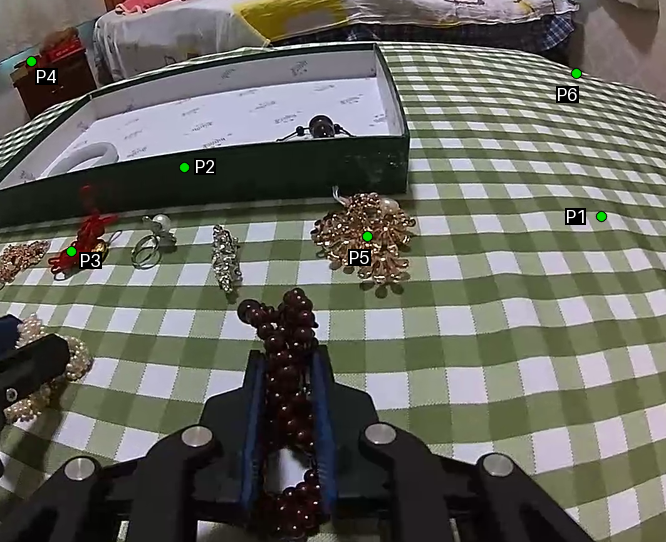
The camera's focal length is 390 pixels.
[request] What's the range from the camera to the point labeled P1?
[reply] 18.0 centimetres.
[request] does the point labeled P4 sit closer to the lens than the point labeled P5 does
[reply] No.
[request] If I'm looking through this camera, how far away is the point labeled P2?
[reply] 19.1 centimetres.
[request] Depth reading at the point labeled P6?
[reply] 43.2 centimetres.
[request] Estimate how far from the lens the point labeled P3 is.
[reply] 17.8 centimetres.
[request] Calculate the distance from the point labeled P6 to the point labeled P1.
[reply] 42.2 centimetres.
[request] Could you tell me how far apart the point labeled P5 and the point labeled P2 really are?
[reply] 10.4 centimetres.
